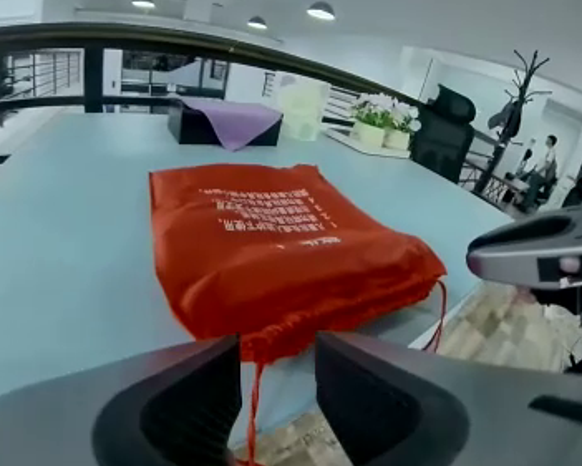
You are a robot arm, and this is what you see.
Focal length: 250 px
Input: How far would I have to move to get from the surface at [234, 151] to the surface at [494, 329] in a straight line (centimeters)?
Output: 183.5
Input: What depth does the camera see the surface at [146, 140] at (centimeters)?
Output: 44.4
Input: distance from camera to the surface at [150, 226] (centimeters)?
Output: 24.4
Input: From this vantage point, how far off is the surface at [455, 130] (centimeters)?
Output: 136.3
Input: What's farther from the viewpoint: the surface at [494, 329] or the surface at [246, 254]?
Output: surface at [494, 329]
